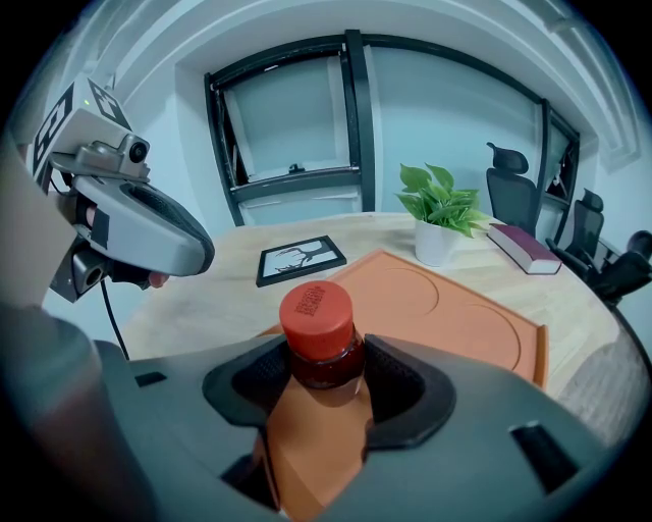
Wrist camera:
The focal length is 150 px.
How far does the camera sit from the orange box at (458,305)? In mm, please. Roughly 135 millimeters
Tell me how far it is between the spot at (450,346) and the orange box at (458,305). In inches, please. Roughly 2.1 inches
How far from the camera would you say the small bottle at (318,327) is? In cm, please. Roughly 6.4 centimeters
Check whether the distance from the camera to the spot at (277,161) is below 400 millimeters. No
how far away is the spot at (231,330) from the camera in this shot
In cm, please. Roughly 22.3 centimeters
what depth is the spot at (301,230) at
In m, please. Roughly 0.568 meters
